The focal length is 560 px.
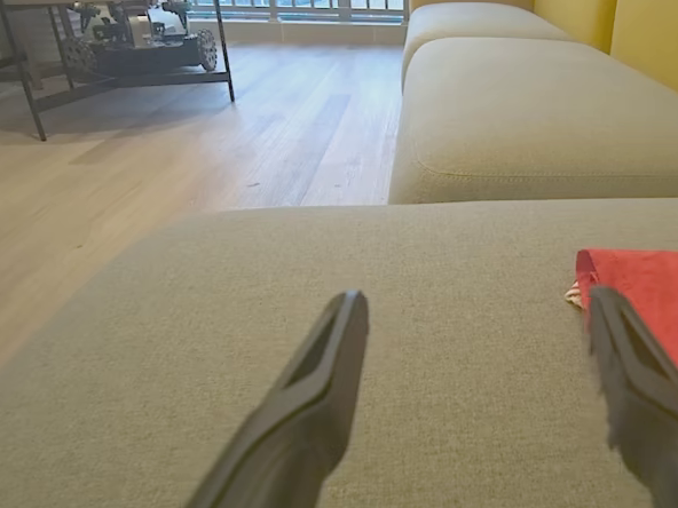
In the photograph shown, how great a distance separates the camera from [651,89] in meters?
0.972

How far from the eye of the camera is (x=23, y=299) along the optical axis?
1173 millimetres

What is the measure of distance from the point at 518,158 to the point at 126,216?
106.3 centimetres

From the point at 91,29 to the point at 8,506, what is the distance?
2.935 meters

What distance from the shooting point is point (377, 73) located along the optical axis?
9.547 ft

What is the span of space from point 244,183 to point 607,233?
4.248 feet

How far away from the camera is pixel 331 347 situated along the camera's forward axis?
9.0 cm

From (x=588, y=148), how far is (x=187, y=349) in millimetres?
562

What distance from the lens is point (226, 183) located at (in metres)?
1.620

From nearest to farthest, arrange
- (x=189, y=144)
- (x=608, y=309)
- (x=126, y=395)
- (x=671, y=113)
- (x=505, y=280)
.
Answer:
(x=608, y=309) < (x=126, y=395) < (x=505, y=280) < (x=671, y=113) < (x=189, y=144)

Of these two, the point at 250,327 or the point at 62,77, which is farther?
the point at 62,77

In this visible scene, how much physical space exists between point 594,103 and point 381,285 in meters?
0.667

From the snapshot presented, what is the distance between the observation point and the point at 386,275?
1.295ft

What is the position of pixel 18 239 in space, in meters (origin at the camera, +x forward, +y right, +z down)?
(1.401, -0.686, -0.031)

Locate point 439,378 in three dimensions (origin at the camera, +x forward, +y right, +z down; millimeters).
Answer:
(296, 53, 67)

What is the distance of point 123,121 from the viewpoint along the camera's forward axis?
2210 millimetres

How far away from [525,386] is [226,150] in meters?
1.713

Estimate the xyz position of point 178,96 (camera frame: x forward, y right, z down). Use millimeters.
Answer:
(2540, -649, -657)

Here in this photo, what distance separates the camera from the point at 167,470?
27.5cm

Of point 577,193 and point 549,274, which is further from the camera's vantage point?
point 577,193

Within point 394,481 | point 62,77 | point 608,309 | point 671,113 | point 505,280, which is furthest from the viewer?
point 62,77

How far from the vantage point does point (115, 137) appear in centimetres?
203.7

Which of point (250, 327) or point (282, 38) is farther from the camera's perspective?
point (282, 38)
